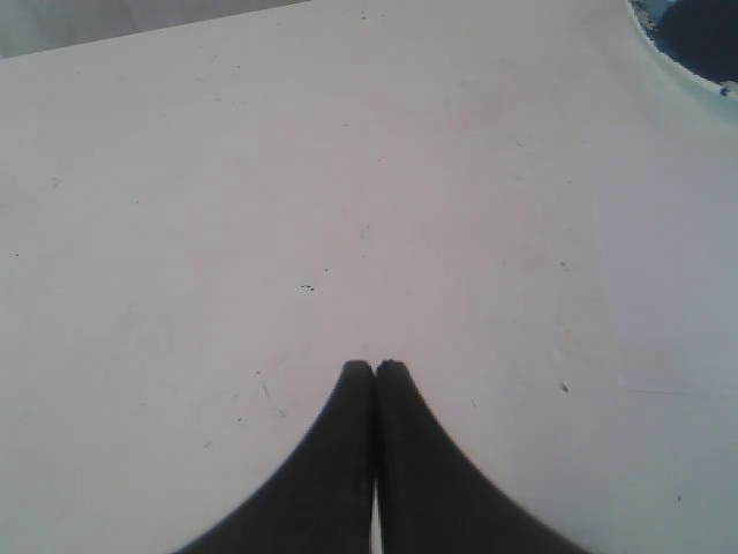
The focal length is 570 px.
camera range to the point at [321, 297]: 323 mm
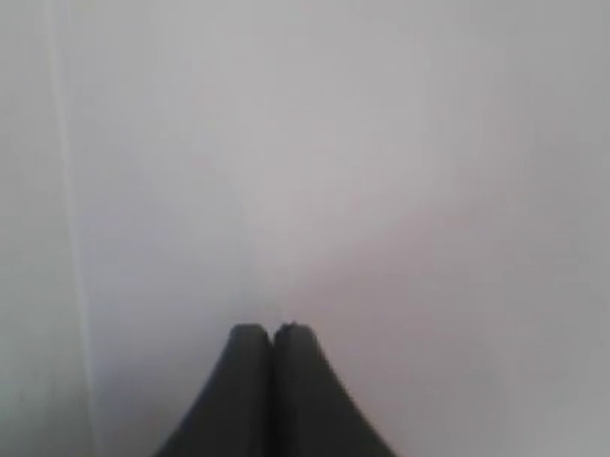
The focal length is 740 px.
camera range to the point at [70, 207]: 117 mm
